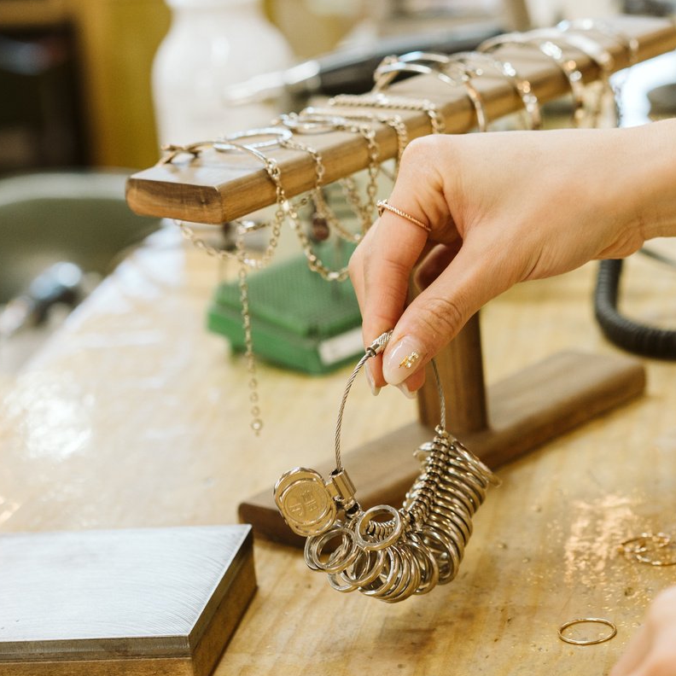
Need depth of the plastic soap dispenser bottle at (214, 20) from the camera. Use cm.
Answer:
134.5
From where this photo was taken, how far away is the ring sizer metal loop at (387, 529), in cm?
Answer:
88.9
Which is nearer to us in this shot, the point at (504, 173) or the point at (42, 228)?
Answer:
point at (504, 173)
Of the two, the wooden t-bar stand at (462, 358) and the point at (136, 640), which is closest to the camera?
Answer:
point at (136, 640)
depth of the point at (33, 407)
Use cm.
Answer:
110.3
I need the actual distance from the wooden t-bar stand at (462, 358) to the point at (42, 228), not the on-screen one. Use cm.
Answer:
71.3
